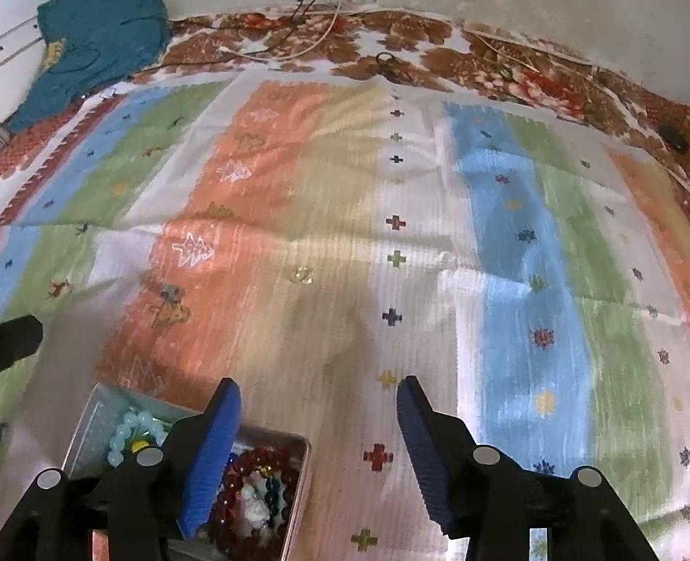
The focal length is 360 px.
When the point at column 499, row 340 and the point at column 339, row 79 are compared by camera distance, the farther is the point at column 339, row 79.
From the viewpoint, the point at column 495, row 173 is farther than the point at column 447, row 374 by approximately 6.6 in.
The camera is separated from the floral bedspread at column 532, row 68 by 25.3 in.
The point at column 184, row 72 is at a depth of 24.3 in.
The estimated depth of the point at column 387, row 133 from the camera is 18.3 in.
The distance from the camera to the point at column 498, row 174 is 16.9 in.
